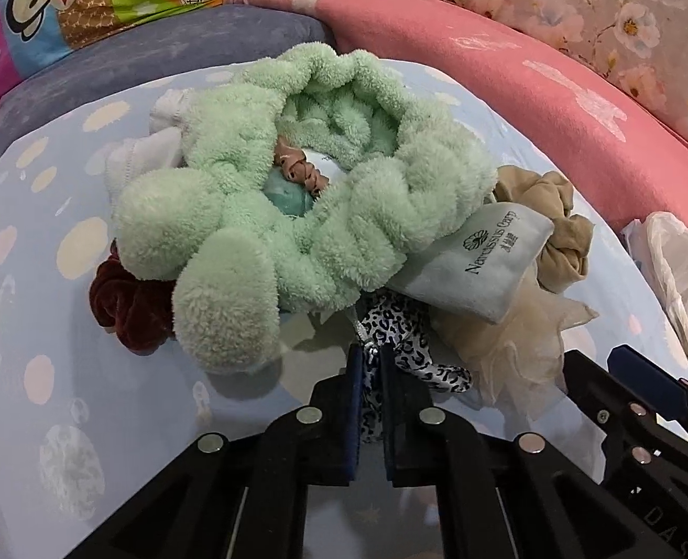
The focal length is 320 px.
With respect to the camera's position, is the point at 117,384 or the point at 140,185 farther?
the point at 117,384

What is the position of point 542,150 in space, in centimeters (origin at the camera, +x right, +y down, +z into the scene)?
(28.8, -19.0, 37.9)

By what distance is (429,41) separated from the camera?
40.6cm

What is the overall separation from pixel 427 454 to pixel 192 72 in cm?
42.5

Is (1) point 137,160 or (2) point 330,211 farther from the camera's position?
(1) point 137,160

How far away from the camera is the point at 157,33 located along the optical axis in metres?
0.454

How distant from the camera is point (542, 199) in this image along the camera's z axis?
7.00 inches

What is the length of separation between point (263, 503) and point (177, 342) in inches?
4.39

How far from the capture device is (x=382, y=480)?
4.73 inches

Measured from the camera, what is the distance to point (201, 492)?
54 mm

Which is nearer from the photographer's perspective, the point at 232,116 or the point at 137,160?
the point at 232,116

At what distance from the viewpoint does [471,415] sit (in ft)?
0.456

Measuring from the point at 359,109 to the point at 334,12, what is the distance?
54.1 cm

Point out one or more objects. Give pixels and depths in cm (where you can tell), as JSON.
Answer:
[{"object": "leopard-print scrunchie", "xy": [406, 343], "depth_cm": 13.6}, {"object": "grey pouch", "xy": [474, 258], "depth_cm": 11.9}, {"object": "blue dotted table", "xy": [29, 296]}, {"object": "dark red scrunchie", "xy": [124, 305], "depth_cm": 12.5}, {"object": "mint fluffy headband", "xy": [276, 201]}, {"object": "beige tulle scrunchie", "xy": [517, 337], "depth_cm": 12.1}]

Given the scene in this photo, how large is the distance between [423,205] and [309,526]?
0.134 m

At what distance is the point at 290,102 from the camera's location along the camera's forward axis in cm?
17.3

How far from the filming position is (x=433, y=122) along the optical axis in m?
0.130

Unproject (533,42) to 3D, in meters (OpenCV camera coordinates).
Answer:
(0.528, -0.682, 0.614)
